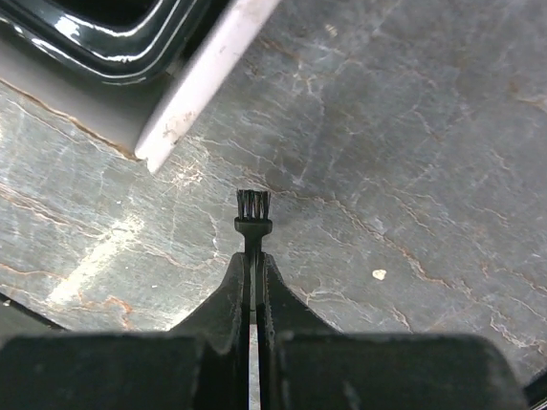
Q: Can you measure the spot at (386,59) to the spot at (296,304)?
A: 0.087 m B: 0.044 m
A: A
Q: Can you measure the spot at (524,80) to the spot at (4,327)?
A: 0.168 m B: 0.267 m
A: B
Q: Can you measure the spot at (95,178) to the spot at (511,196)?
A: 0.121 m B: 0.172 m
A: B
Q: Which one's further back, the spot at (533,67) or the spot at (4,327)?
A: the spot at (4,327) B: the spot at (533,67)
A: A
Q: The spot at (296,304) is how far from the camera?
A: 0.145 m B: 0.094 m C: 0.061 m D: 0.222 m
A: B
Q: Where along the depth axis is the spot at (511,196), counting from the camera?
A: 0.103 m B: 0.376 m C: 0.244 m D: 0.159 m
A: D
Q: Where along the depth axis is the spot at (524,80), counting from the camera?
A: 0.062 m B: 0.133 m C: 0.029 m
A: B
